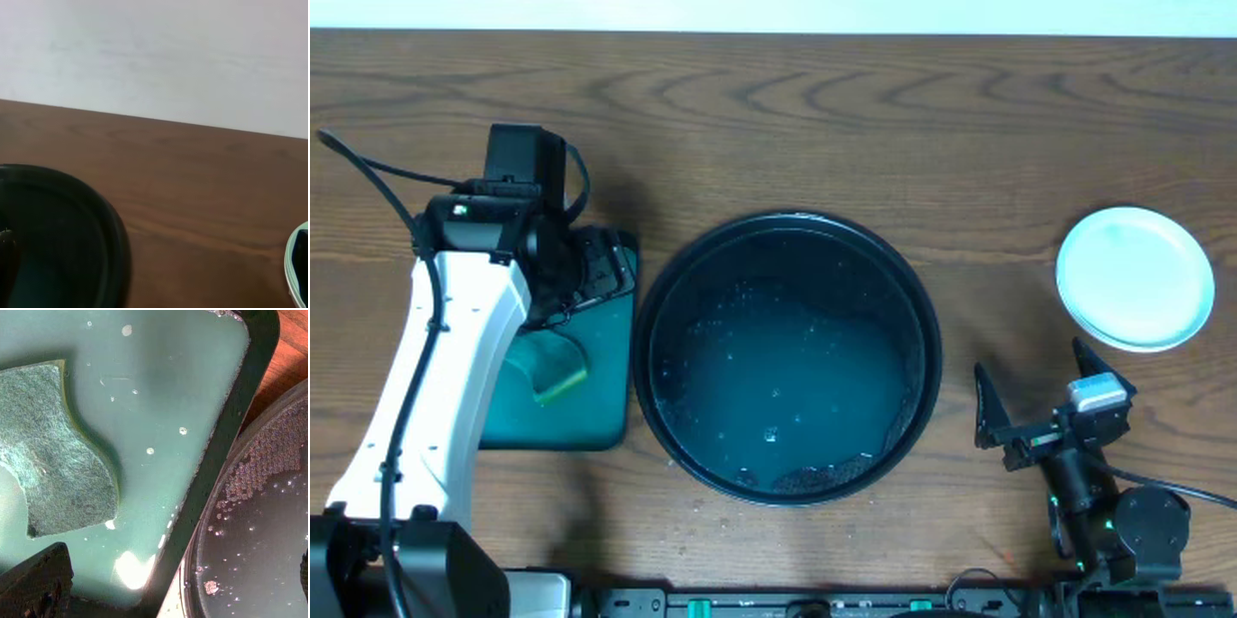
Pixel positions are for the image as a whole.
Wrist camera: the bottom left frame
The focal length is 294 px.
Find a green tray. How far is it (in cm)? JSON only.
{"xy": [157, 401], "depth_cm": 21.6}
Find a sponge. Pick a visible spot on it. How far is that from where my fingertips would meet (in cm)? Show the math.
Where the fingertips would meet: at (183, 559), depth ~ 9.5 cm
Sponge: at (36, 456), depth ~ 19.4 cm
Forward = object depth - fingertip depth = 19.4 - 9.5 = 9.9 cm
Right of the fingertips ~ -9.9 cm
Down from the fingertips ~ -3.4 cm
Distance = sqrt(forward**2 + right**2 + down**2) = sqrt(9.9**2 + (-9.9)**2 + (-3.4)**2) = 14.4 cm
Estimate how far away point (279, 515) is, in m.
0.246
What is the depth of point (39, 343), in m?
0.200
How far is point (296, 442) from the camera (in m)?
0.231
